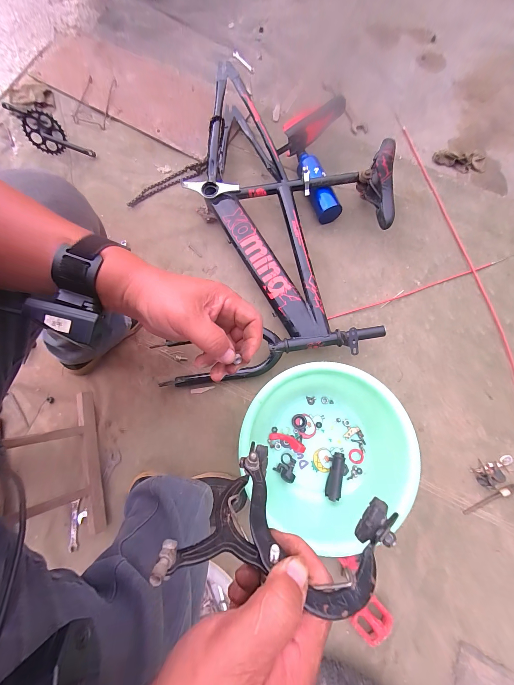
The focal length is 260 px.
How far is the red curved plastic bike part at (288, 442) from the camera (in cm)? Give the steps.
Endpoints: (269, 433), (305, 450)
Physical size ≈ 9.5 cm
Size in pixels = √((305 − 269)² + (450 − 433)²) = 40 px
Depth = focal length × physical size ÷ size in pixels = 260 × 9.5 ÷ 40 = 61.8 cm
